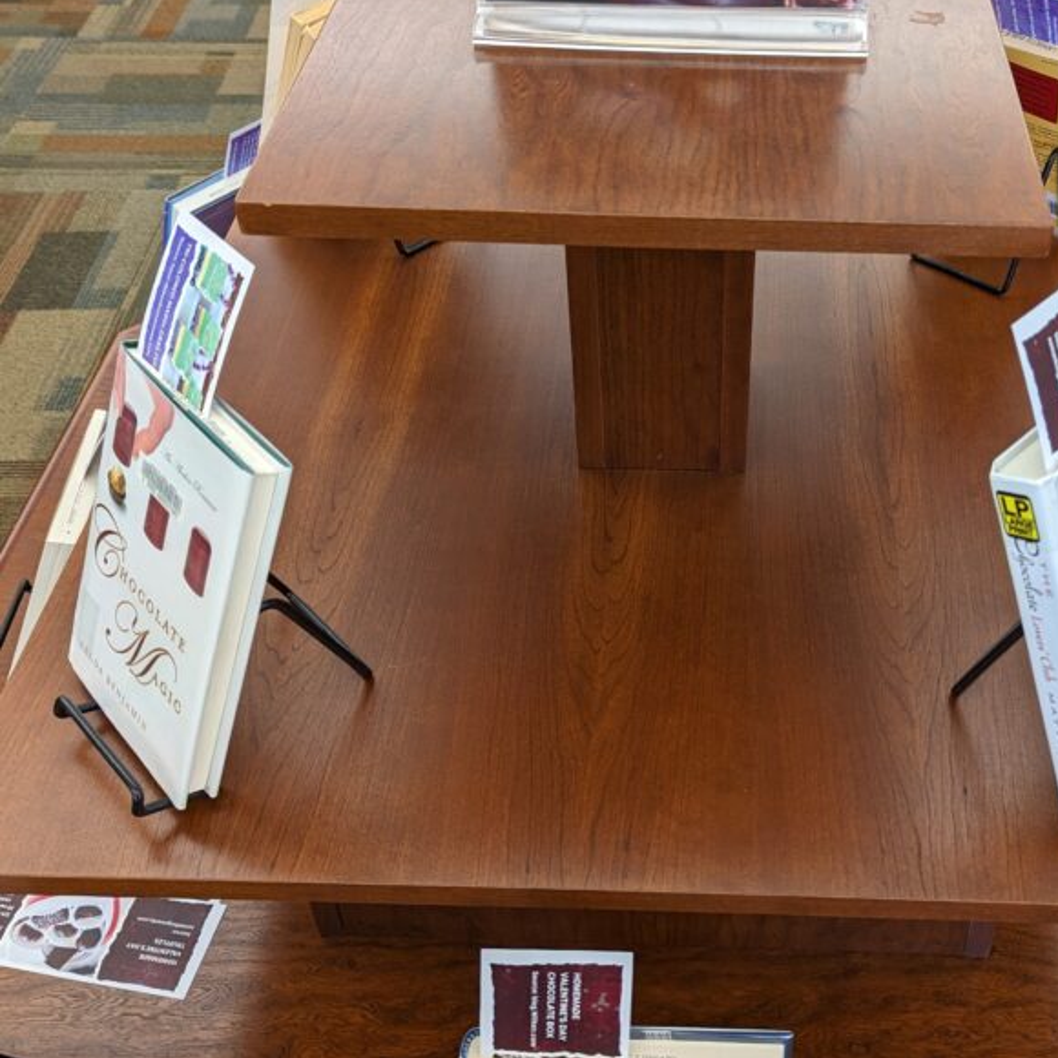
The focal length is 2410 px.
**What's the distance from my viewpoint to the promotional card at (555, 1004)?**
Close to 42.6 inches.

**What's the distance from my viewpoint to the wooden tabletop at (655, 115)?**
Close to 44.2 inches.

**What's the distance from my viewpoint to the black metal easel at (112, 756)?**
Close to 44.1 inches.

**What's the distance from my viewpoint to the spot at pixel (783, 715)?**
Close to 45.8 inches.

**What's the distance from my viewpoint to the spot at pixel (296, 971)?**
Close to 51.6 inches.

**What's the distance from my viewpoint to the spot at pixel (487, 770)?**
Close to 44.5 inches.

